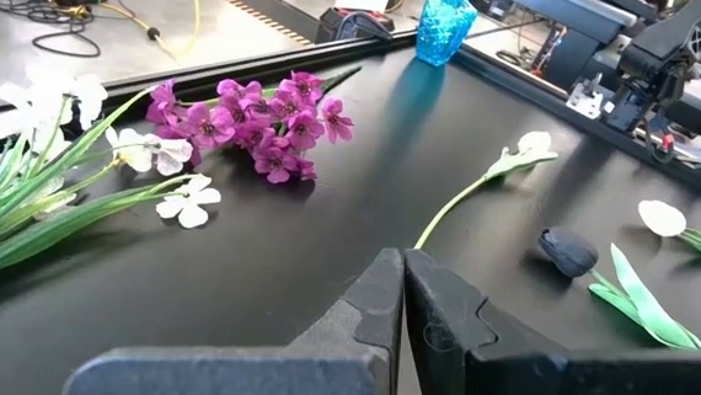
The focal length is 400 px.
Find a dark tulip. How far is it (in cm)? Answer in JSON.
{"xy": [567, 247], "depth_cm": 31.1}
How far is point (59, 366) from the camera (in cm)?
17.0
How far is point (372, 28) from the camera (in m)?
0.61
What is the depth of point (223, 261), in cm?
23.5
